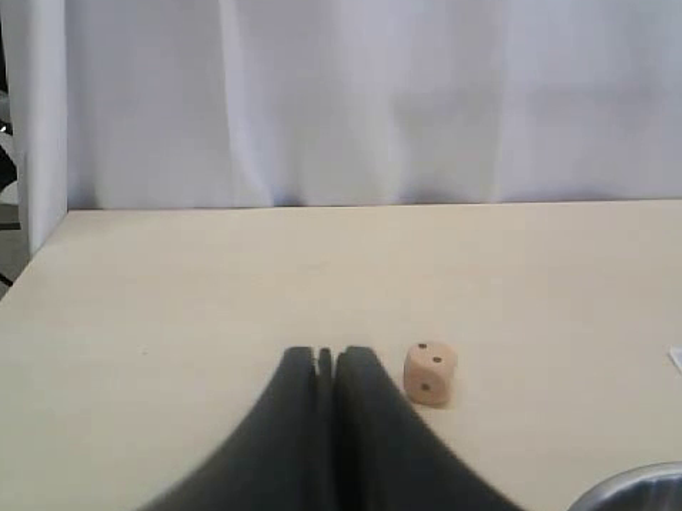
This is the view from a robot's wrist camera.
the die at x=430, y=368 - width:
3 cm
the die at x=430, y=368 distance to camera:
42 cm
